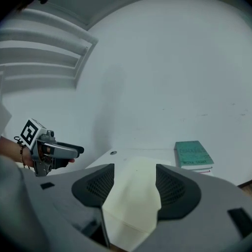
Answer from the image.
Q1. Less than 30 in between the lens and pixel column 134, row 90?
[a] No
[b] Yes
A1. [b]

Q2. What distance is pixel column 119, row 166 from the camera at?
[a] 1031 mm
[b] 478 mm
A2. [b]

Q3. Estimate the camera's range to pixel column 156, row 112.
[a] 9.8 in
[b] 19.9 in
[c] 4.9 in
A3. [b]

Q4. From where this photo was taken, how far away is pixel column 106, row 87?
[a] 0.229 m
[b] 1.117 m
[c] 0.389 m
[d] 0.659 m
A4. [d]

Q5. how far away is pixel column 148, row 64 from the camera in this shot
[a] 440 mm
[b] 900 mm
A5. [a]

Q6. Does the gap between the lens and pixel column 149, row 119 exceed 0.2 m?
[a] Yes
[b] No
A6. [a]

